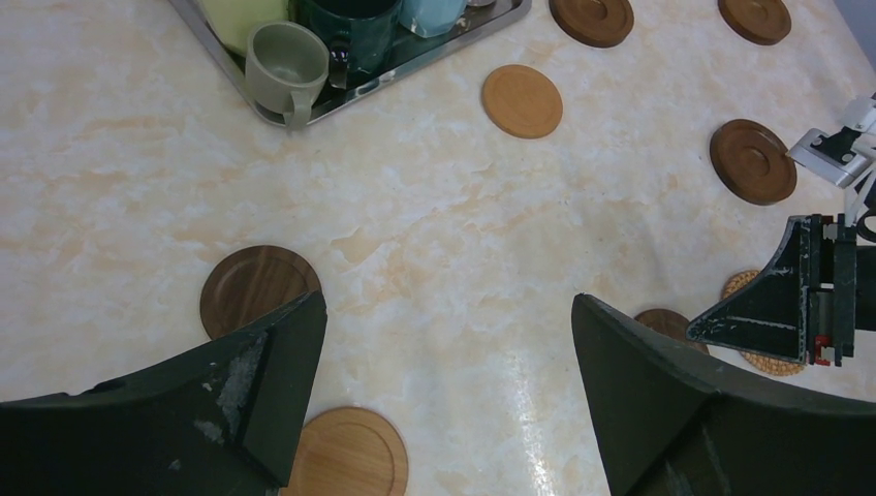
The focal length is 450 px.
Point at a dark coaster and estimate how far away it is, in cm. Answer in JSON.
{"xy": [262, 276], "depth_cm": 35.2}
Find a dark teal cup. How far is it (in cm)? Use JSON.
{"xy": [354, 25], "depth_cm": 36.2}
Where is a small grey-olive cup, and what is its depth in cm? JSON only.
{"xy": [287, 54], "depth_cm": 38.7}
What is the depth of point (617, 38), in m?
0.534
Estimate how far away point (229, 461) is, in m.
0.085
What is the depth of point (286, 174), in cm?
39.1
